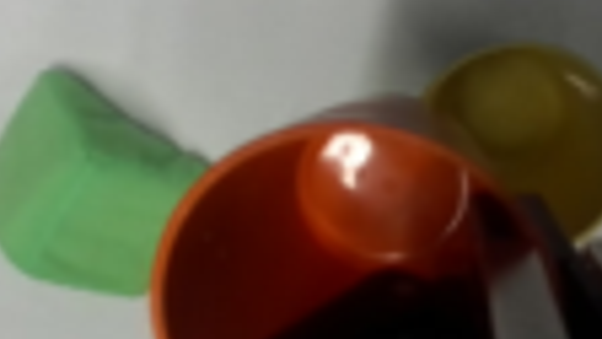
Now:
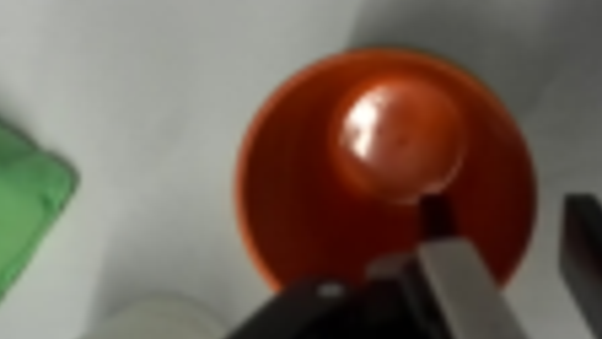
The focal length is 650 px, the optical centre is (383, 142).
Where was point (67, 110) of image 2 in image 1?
[203, 114]
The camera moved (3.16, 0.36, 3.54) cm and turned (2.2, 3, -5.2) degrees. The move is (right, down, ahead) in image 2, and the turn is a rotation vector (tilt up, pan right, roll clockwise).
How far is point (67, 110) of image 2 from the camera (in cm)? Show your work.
Same point in image 1: (203, 114)
Lens distortion: small
Corrected for the turn = (203, 114) rotated by (-2.2, -3, 5.2) degrees = (168, 121)
Disparity in x = 168 - 67 = 101 px
Pixels from centre = 168 - 383 = -215 px
Depth = (focal length * move right - pixels from centre * move ahead) / disparity = (650 * 3.16 - (-215) * 3.54) / 101 = (2054 - (-761.1)) / 101 = 2815.1 / 101 = 27.9 cm
